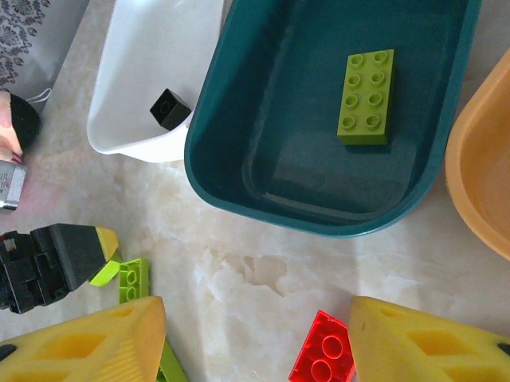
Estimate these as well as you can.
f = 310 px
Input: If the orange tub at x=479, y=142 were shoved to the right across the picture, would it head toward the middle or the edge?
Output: the edge
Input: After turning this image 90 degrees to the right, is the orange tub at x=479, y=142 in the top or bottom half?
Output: bottom
